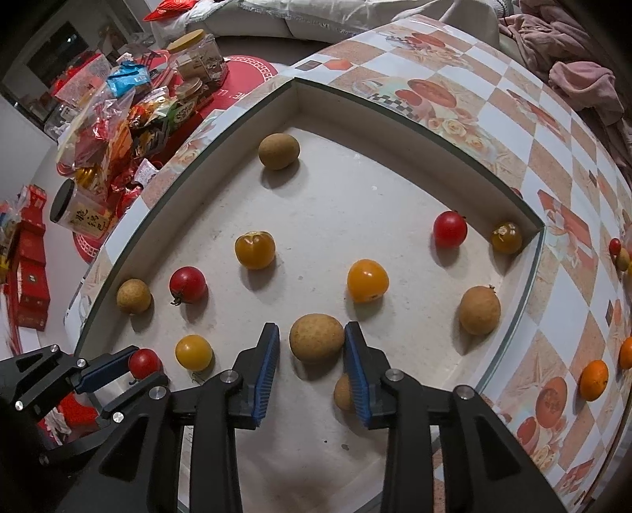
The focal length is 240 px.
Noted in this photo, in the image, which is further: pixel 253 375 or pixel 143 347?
pixel 143 347

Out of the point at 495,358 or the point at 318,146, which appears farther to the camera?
the point at 318,146

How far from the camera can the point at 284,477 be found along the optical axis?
0.11 meters

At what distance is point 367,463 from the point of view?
0.11m

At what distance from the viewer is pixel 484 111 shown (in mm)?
158

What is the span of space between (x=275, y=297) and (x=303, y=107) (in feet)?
0.50

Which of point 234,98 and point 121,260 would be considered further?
point 234,98

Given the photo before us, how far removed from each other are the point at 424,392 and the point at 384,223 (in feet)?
0.33

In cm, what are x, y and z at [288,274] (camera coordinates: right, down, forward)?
(-1.2, 0.3, 14.0)

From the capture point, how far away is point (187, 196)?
0.15m

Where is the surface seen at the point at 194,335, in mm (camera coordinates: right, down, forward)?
(-67, 38, 126)

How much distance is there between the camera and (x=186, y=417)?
0.06 meters

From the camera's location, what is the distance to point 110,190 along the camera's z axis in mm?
382

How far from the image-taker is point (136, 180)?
36.8cm

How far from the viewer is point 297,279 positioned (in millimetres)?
139

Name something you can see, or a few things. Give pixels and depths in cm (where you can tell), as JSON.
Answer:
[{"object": "brown fruit", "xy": [316, 342], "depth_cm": 10.8}, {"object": "tiled table", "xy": [553, 166]}]

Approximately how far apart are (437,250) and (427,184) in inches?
1.87

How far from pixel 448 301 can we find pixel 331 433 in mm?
103
